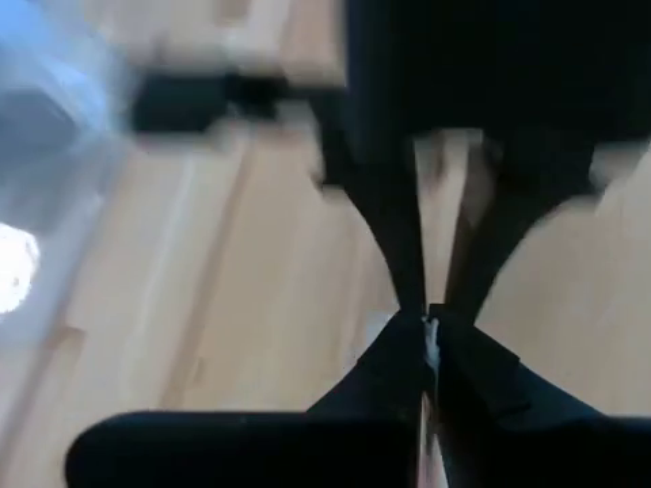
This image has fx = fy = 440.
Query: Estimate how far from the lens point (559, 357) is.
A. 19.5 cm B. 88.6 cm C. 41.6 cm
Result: A. 19.5 cm
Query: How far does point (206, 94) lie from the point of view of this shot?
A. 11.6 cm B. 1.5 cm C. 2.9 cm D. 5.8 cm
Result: A. 11.6 cm
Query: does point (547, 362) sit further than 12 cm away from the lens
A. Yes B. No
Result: A. Yes
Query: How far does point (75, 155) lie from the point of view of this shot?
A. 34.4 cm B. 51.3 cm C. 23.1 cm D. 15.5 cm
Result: A. 34.4 cm
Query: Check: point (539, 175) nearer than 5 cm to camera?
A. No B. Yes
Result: A. No
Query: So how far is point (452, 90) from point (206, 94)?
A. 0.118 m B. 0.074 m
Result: B. 0.074 m
